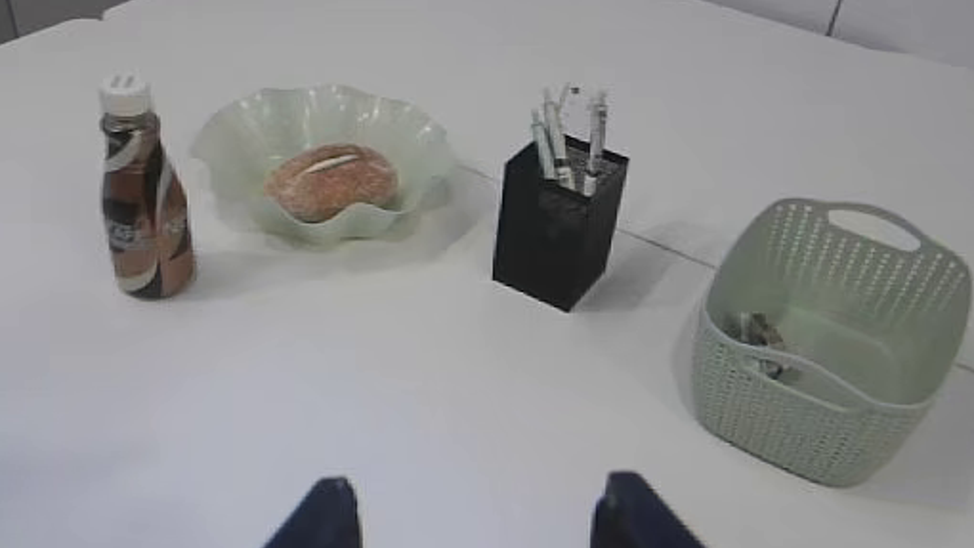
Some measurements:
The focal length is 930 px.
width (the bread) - 5.6 cm.
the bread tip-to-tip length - 10.2 cm.
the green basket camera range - 73.0 cm.
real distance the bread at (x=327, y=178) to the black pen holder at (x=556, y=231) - 19.4 cm.
